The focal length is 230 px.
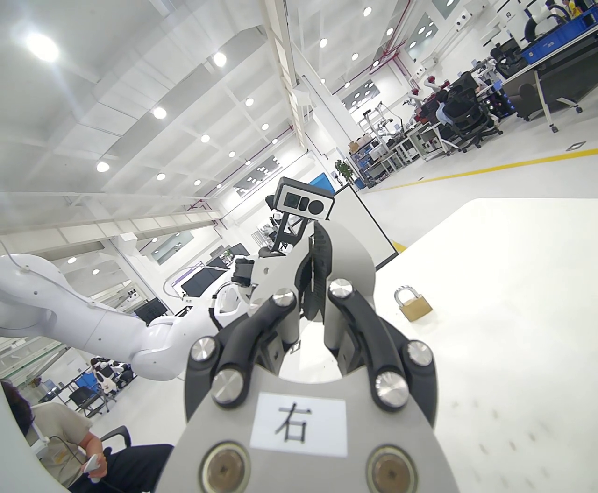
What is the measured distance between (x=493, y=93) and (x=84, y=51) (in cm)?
617.1

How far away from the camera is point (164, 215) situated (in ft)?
20.202

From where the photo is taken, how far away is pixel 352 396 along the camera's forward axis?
66 millimetres

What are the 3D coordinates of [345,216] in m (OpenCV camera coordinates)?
(0.411, -0.145, 2.208)

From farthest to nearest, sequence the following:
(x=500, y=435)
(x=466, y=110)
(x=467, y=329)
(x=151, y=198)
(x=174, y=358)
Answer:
(x=151, y=198) > (x=466, y=110) > (x=174, y=358) > (x=467, y=329) > (x=500, y=435)

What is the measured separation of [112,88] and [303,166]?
15.805 ft

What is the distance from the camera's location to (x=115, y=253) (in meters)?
5.052

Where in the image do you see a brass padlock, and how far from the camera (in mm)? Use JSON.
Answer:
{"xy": [414, 306], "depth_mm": 372}

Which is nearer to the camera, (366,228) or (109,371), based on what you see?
(366,228)

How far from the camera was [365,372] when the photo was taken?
0.073 m

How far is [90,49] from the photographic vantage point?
7.945 feet

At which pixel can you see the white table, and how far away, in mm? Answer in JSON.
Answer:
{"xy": [514, 261], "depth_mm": 328}

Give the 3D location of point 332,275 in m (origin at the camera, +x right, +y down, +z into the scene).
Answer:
(0.015, 0.022, 0.113)

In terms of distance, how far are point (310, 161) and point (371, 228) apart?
5.212m

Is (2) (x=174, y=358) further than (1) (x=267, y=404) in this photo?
Yes

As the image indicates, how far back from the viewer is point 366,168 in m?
6.270

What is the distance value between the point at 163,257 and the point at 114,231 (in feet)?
5.179

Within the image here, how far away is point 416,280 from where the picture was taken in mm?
465

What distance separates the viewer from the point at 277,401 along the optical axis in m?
0.065
